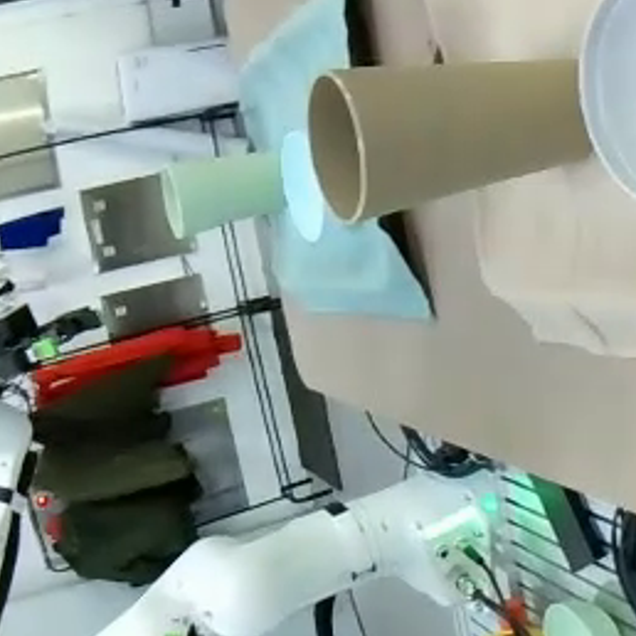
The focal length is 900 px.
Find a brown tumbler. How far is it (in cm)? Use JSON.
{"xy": [454, 129], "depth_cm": 47.8}
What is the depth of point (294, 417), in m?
4.66
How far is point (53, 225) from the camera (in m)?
3.92
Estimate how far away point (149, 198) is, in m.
4.13
